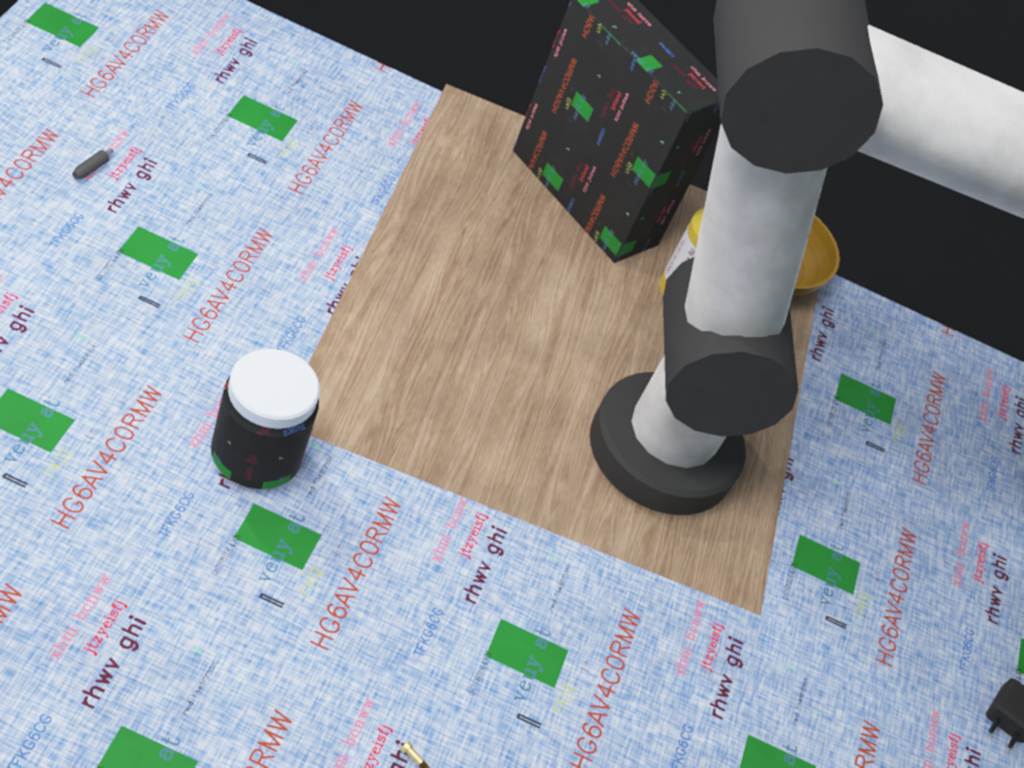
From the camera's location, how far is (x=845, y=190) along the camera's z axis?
8.900 feet

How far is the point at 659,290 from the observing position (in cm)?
150.8

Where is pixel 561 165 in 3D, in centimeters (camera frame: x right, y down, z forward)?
(4.9, -21.6, 152.3)

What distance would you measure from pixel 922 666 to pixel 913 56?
543mm

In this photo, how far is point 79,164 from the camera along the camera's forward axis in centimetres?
137.8

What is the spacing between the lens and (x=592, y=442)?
4.422ft

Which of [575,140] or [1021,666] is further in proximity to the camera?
[575,140]

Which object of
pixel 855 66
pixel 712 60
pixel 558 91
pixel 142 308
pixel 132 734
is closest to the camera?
pixel 855 66

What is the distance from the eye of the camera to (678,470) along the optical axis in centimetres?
132.1

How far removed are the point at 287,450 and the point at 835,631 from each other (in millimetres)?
489

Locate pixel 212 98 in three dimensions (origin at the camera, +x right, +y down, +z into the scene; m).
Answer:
(-0.291, -0.278, 1.497)

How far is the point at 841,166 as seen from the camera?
9.033 feet

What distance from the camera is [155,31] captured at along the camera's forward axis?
1.533 meters

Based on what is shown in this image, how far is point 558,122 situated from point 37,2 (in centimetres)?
52.5

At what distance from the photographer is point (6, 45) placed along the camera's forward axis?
4.793 feet

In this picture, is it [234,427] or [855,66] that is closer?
[855,66]

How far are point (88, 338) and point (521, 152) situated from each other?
0.503 metres
